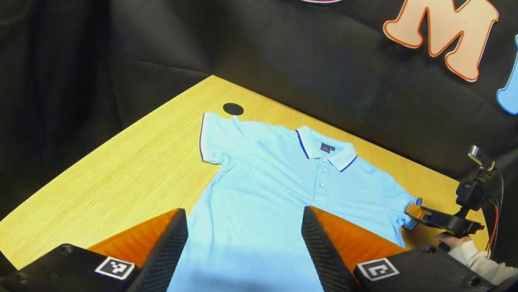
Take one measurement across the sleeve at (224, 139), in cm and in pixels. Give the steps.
Physical size ≈ 9.5 cm
Opposite edges: (199, 136), (246, 143)
Size in the image = √((246 - 199)² + (143 - 136)²) = 48 px
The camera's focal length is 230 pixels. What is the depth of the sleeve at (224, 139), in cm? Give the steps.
Depth = focal length × physical size / size in the image = 230 × 9.5 / 48 = 45.5 cm
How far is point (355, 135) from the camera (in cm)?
61.8
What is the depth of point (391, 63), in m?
0.466
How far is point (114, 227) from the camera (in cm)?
24.5
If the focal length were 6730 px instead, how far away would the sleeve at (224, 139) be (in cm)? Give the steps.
Depth = focal length × physical size / size in the image = 6730 × 9.5 / 48 = 1332.0 cm
